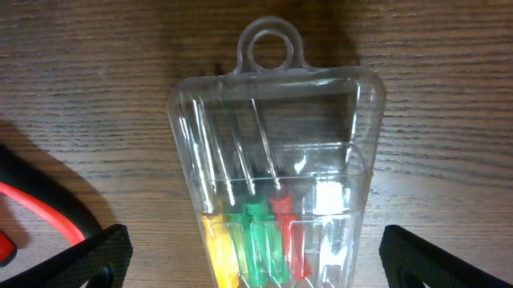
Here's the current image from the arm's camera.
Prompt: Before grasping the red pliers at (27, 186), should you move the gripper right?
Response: No

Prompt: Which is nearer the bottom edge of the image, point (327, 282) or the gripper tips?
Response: Point (327, 282) is nearer the bottom of the image than the gripper tips.

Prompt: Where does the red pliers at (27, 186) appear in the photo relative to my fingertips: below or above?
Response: In the photo, the red pliers at (27, 186) is above the fingertips.

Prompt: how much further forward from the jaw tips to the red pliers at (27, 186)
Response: 30 millimetres along the approach axis.

